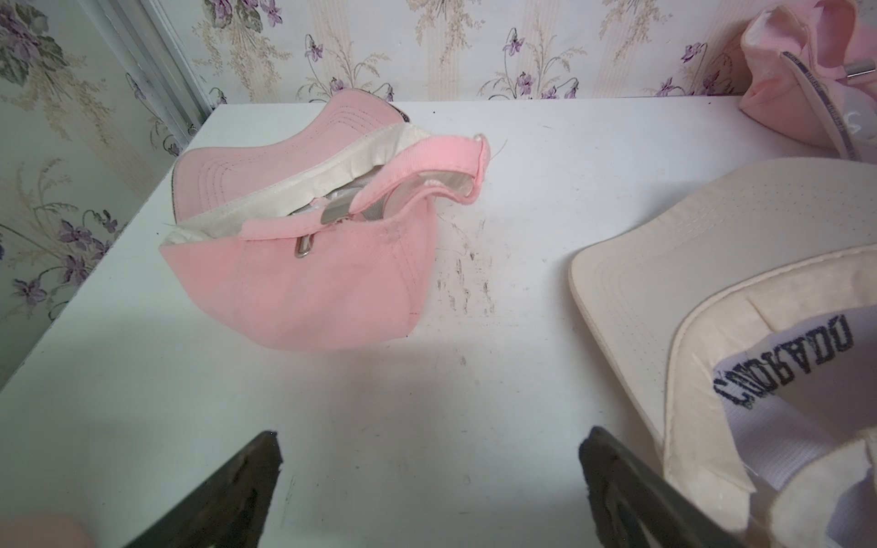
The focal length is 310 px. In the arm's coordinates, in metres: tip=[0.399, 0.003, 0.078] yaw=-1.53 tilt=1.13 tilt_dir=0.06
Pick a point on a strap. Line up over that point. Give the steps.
Strap: pixel (796, 522)
Going straight down, the gripper lands at: (438, 475)
Error right in the picture ≈ 0.161 m
Error up in the picture ≈ -0.018 m
Picture right, in the arm's axes = (cos(yaw), sin(yaw)) = (cos(-1.53), sin(-1.53)) = (0.041, -0.999)
Picture up, in the arm's axes = (-sin(yaw), cos(yaw)) = (0.999, 0.041)
Move = error right · picture right + error up · picture up = 0.161 · (0.041, -0.999) + (-0.018) · (0.999, 0.041) = (-0.011, -0.162) m
Target = tip + move = (0.399, 0.003) + (-0.011, -0.162) = (0.388, -0.159) m
Distance to move = √((-0.011)² + (-0.162)²) = 0.162 m
Lined up before the move (within 0.02 m)? 0.162 ≥ 0.02, so no
